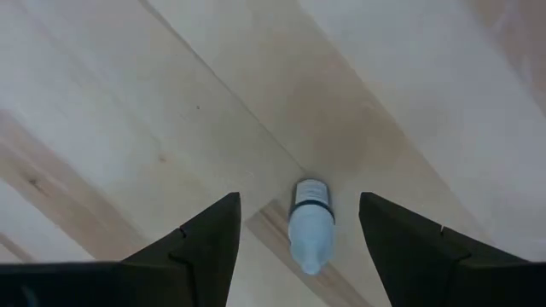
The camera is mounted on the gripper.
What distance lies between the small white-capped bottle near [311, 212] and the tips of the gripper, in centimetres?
Around 0.6 cm.
